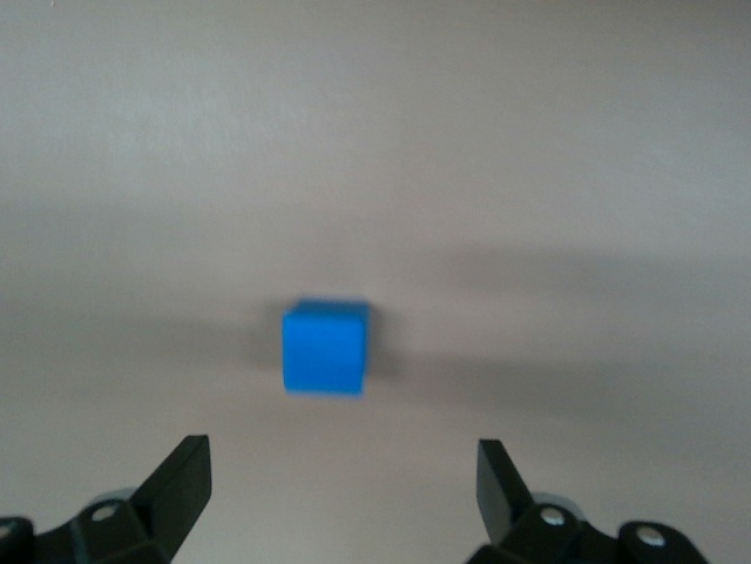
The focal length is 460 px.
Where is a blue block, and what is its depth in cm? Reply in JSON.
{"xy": [324, 331], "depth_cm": 27.4}
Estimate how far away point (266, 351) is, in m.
0.33
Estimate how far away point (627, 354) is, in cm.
31.6
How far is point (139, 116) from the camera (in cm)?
29.8
